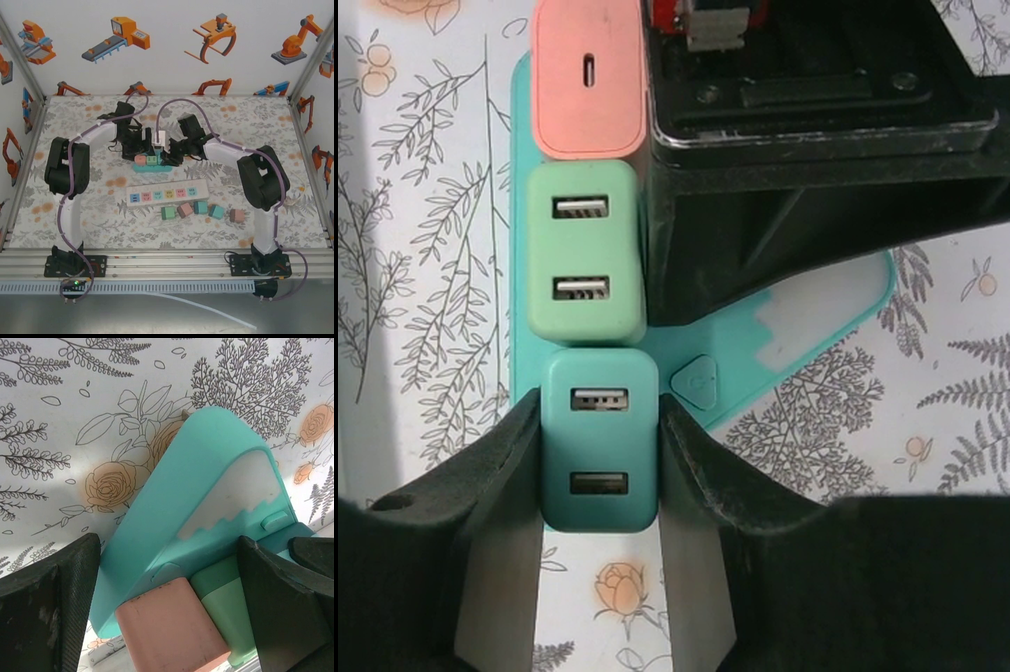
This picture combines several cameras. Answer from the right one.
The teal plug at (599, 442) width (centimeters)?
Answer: 2.4 centimeters
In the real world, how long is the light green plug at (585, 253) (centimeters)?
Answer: 4.0 centimeters
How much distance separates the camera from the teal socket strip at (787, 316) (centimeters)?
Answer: 21.1 centimeters
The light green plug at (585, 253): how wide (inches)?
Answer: 1.0 inches
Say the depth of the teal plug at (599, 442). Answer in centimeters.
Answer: 11.8 centimeters
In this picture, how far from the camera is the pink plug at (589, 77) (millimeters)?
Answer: 128 millimeters
